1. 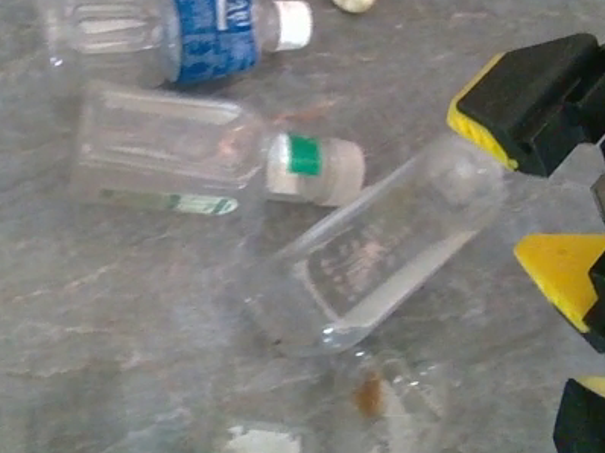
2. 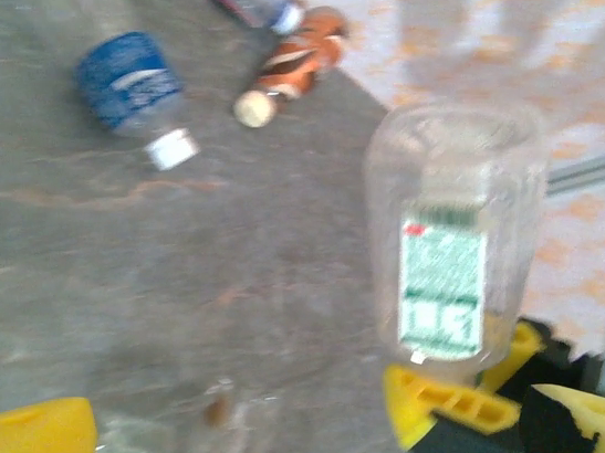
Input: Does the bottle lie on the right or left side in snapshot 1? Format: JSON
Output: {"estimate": "left"}
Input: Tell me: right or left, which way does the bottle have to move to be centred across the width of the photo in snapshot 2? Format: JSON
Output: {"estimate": "left"}
